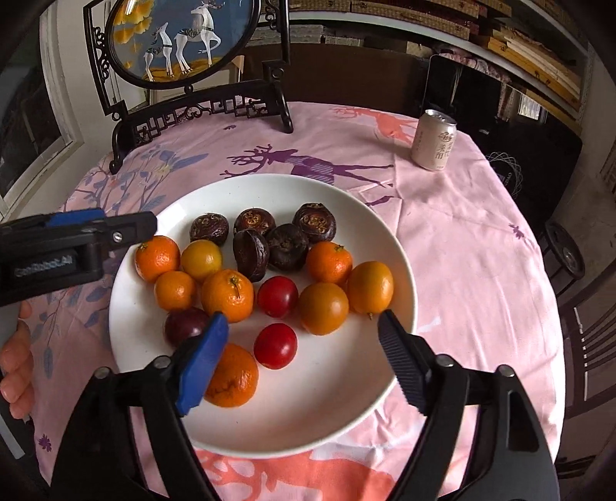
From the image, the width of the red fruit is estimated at 0.03 m.
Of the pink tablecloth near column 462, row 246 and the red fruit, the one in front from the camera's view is the red fruit.
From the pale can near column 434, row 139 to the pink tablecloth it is 0.17 m.
